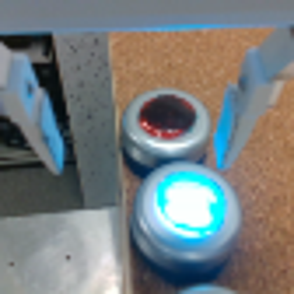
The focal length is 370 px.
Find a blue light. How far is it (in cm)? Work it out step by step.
Pixel: (190, 204)
Opposite edges: (159, 204), (222, 204)
Size in the image = 222 - 159 = 63 px
True size: about 3.8 cm
Depth = focal length * true size / size in the image = 370 * 3.8 / 63 = 22.3 cm
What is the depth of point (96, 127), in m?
1.21
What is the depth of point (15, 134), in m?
1.55
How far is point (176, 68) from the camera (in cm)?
36.7
